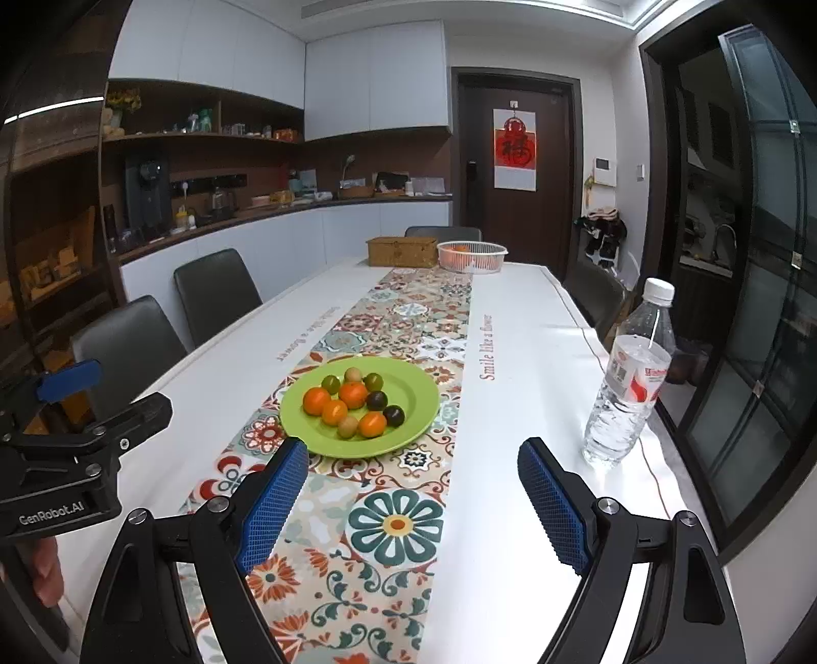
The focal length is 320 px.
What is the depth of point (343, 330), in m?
0.66
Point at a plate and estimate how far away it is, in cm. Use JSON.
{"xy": [409, 388], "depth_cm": 45.3}
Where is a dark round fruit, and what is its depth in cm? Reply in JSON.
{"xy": [392, 413], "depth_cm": 38.3}
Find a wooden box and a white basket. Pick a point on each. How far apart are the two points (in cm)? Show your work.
Wooden box: at (387, 252), depth: about 113.1 cm
White basket: at (472, 257), depth: about 102.3 cm
Offset in the image plane: about 30.1 cm
Depth offset = 113.1 - 102.3 = 10.8 cm
Distance = sqrt(offset in the image plane^2 + depth offset^2) = sqrt(30.1^2 + 10.8^2) = 32.0 cm
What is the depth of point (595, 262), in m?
1.85
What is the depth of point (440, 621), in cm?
18.3
